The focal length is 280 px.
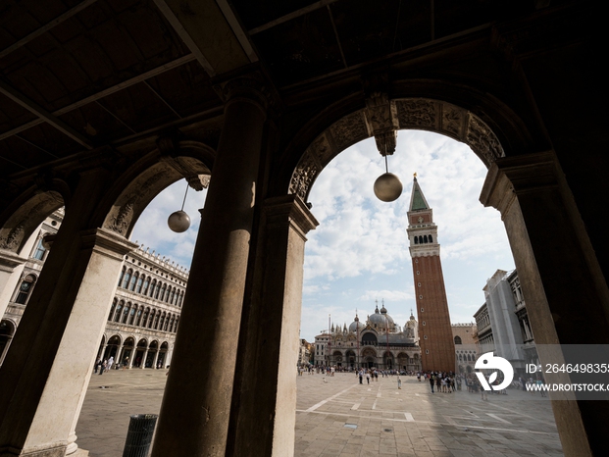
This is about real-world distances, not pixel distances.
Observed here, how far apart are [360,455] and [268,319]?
200 inches

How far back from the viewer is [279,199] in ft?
10.6

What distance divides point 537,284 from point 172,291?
4563cm

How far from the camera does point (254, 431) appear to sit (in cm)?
238

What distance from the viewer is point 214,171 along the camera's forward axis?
3033mm

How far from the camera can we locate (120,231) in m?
4.84

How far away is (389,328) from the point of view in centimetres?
8023

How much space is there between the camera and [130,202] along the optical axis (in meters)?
4.96

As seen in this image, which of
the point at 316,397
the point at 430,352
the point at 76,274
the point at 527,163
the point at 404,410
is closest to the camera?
the point at 527,163

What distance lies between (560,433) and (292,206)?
2845 mm

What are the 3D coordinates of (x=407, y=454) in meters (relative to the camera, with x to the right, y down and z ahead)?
(2.18, 4.80, 6.06)

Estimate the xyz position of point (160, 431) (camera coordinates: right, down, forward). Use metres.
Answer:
(-1.07, 1.49, 2.07)

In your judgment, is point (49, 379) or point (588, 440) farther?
point (49, 379)

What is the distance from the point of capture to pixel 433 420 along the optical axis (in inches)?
407

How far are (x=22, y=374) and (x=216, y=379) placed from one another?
343 cm

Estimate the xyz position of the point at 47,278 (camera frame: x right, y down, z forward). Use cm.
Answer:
(-396, 76, 429)

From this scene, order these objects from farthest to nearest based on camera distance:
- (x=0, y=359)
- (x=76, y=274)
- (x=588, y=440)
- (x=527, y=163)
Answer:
1. (x=0, y=359)
2. (x=76, y=274)
3. (x=527, y=163)
4. (x=588, y=440)

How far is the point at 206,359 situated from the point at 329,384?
2716 cm

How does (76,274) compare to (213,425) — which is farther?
(76,274)

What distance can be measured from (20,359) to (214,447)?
3693 mm

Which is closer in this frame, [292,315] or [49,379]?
[292,315]

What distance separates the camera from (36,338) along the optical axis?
3.83 m

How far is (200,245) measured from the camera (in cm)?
268
